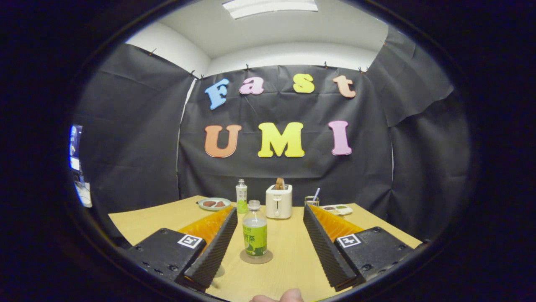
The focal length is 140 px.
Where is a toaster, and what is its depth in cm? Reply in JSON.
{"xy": [278, 201], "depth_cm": 58.7}
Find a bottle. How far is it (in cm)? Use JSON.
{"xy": [255, 230], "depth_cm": 27.1}
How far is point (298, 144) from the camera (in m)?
0.91
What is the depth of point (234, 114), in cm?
102.7
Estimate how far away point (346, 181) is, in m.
0.79
